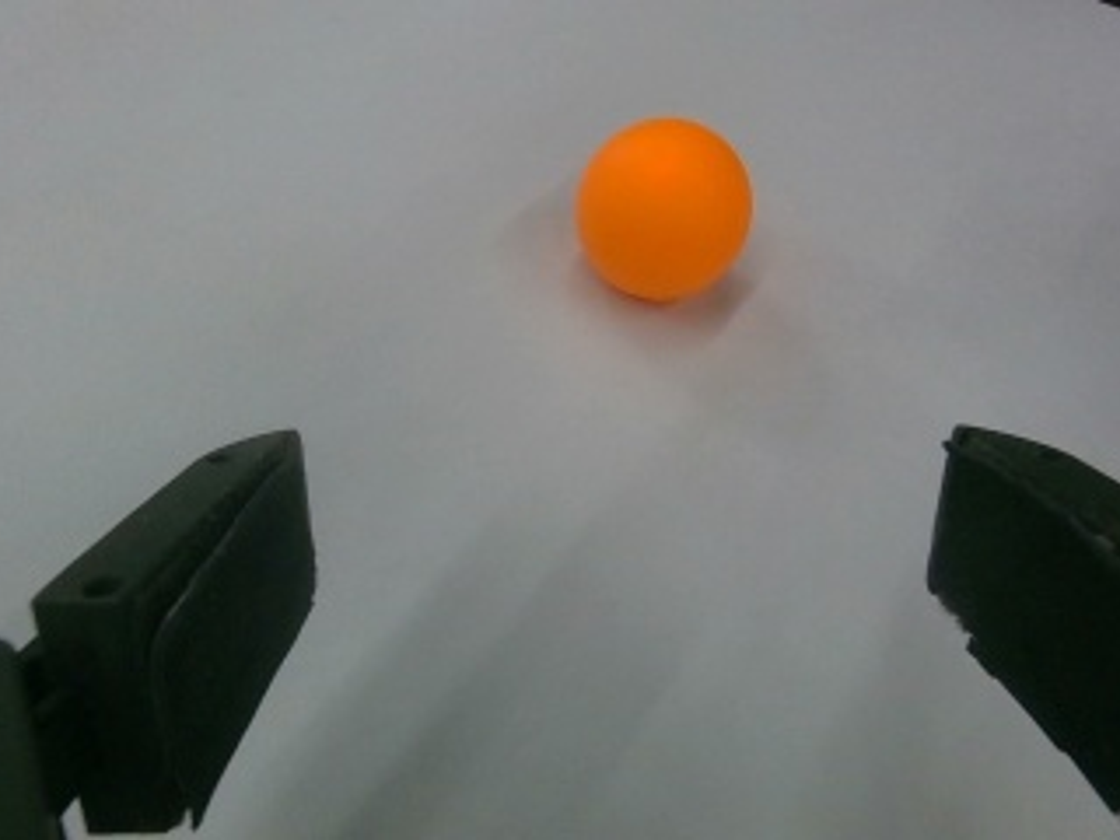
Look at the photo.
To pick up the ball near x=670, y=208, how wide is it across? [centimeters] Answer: ~3.8 centimeters
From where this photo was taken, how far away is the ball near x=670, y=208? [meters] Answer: ~0.157 meters
